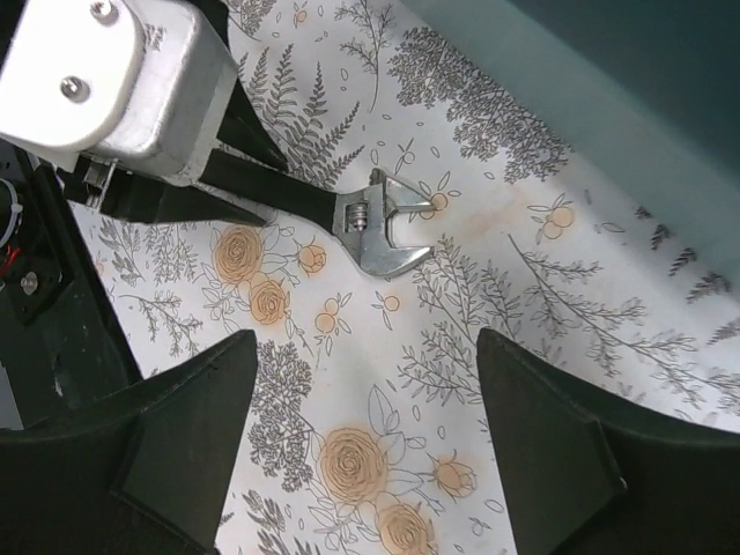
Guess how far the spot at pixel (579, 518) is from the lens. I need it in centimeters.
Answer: About 7.7cm.
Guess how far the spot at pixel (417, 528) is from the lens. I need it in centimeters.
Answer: About 22.1cm.
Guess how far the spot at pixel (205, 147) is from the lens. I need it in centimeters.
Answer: About 12.9cm.
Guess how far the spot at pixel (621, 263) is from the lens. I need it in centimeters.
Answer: About 19.7cm.
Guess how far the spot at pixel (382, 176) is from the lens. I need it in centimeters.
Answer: About 25.2cm.
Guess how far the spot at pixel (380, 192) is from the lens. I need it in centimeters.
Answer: About 25.1cm.
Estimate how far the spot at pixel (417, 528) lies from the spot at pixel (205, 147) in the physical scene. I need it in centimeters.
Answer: About 19.7cm.
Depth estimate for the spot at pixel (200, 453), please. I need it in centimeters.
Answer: About 10.2cm.
